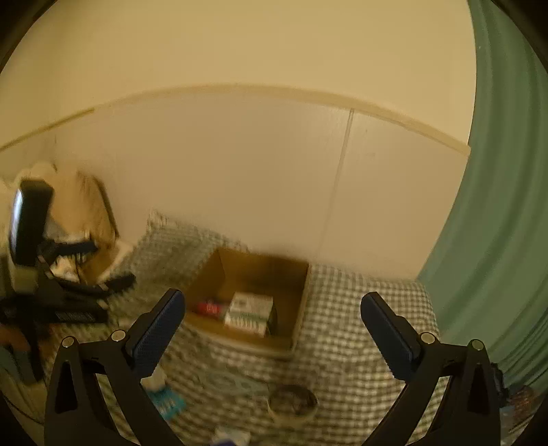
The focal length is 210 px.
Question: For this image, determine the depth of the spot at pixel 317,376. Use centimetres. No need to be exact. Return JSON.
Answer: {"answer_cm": 35}

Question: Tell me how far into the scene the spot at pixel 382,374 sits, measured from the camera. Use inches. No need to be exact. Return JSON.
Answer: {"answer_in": 13}

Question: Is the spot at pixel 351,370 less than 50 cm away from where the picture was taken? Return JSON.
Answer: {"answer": true}

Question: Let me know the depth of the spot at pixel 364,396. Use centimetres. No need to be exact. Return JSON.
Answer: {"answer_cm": 30}

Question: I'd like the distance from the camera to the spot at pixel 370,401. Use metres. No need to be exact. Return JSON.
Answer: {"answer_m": 0.28}

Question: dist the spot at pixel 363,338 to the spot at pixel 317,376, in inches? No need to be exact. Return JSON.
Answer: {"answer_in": 5}

